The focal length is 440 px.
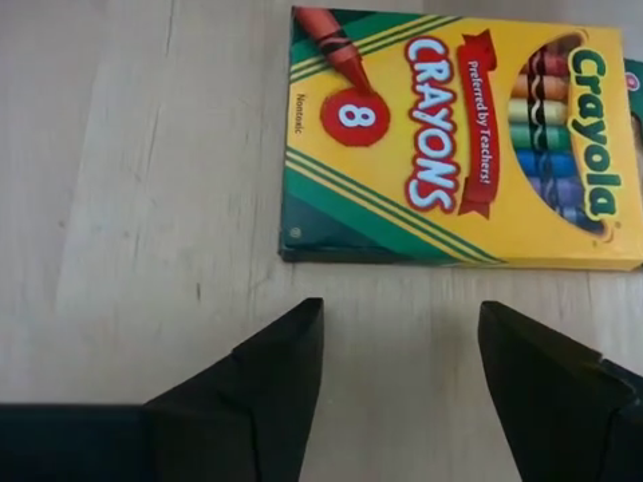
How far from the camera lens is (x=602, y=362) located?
0.226 ft

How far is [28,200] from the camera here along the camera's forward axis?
0.369ft

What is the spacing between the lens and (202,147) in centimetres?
11.7

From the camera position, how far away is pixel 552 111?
115 mm

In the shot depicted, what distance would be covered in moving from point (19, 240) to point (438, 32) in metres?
0.121

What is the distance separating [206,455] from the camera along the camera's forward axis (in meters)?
0.046

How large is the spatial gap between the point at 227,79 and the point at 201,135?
1.8 centimetres

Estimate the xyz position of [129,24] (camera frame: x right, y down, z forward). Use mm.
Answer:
(-52, -59, 124)

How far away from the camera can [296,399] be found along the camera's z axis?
80 millimetres

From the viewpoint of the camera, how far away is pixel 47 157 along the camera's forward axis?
115 millimetres

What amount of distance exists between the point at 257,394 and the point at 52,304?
71mm

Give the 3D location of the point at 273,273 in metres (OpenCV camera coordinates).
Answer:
(-0.012, 0.008, 0.110)

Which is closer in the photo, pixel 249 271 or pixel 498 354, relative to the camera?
pixel 498 354

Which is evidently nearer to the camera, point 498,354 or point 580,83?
point 498,354

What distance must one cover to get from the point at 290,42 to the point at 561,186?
0.085 metres

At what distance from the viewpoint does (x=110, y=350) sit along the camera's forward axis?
0.346 ft

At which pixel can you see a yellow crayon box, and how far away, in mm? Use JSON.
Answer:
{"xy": [465, 134], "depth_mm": 113}

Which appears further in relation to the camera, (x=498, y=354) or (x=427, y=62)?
(x=427, y=62)
